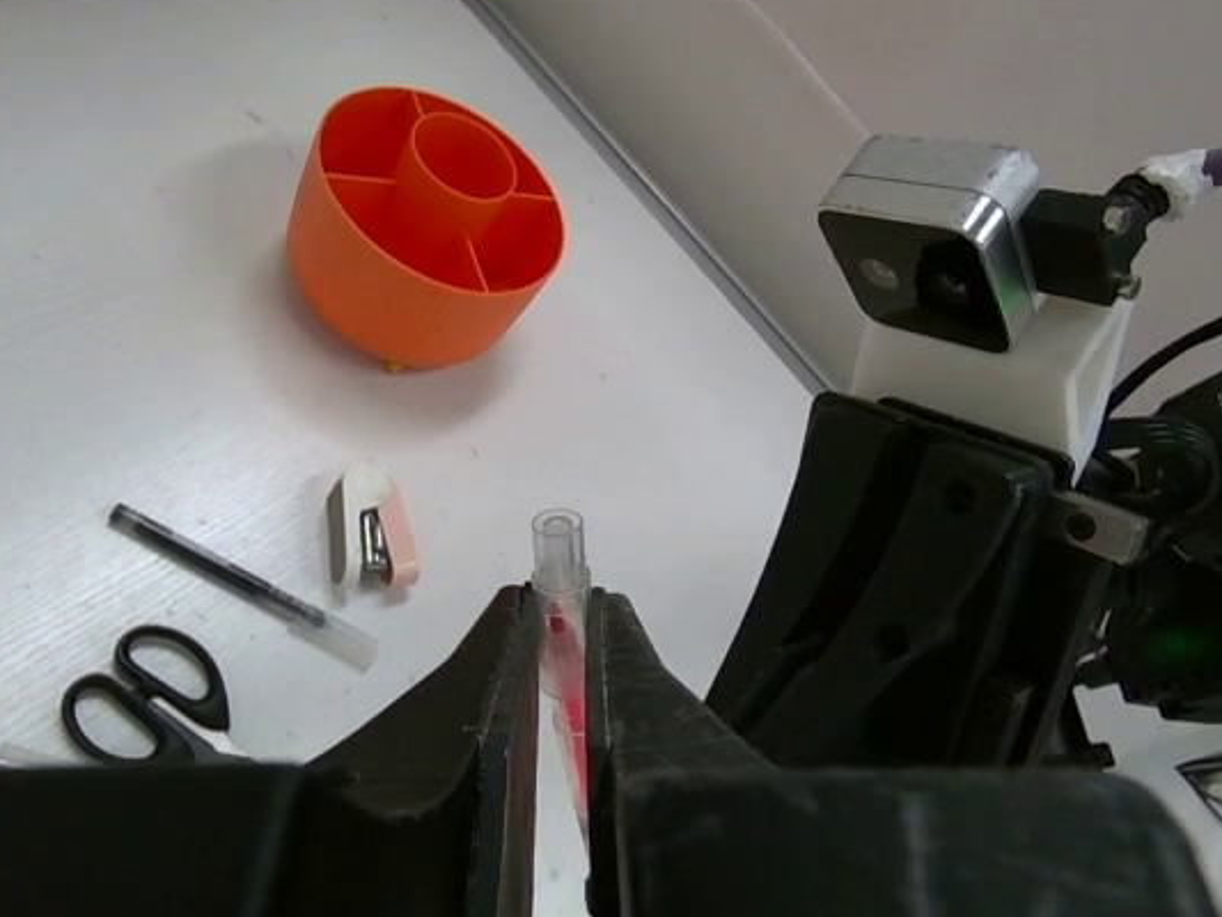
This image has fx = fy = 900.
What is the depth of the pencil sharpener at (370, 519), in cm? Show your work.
Real size ≈ 5.9 cm
Edge pixels: (367, 468), (375, 577)
Size in the image = √((375 − 367)² + (577 − 468)²) = 109 px
Distance from the camera = focal length × real size / size in the image = 900 × 5.9 / 109 = 48.7 cm
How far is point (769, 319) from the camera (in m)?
0.792
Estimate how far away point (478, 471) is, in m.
0.546
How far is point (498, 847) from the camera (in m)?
0.072
